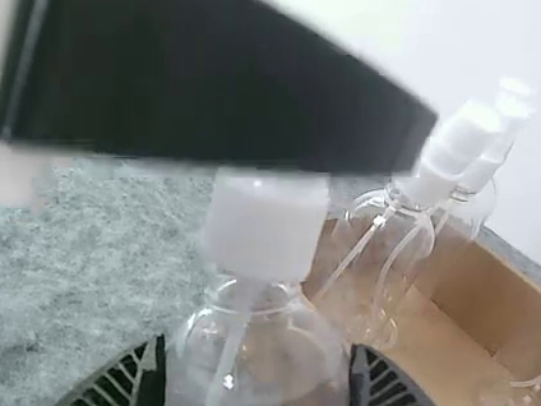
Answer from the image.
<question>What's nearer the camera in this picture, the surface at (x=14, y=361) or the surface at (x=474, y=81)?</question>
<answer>The surface at (x=14, y=361)</answer>
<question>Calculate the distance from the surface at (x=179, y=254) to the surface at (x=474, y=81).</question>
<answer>About 31.7 cm</answer>
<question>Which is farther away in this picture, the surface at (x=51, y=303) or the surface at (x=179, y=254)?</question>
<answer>The surface at (x=179, y=254)</answer>
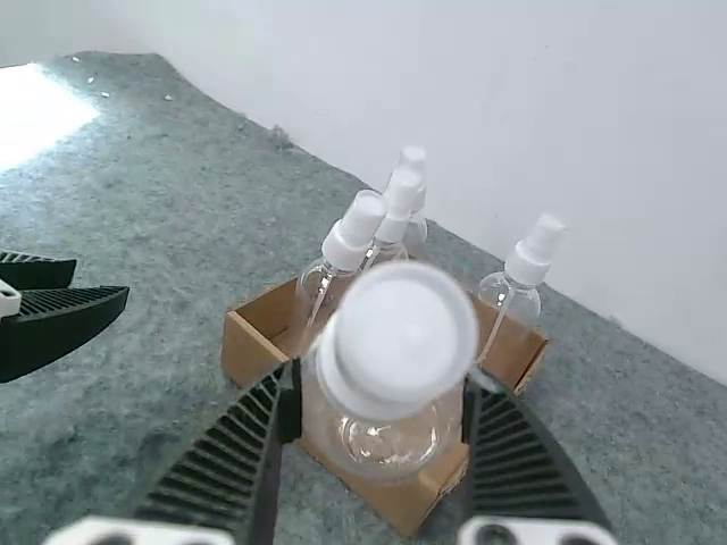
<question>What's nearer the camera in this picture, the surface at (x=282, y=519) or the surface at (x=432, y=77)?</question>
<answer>The surface at (x=282, y=519)</answer>
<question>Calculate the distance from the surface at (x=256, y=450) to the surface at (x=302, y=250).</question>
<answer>About 41.5 cm</answer>
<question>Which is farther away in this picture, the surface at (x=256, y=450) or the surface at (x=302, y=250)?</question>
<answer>The surface at (x=302, y=250)</answer>
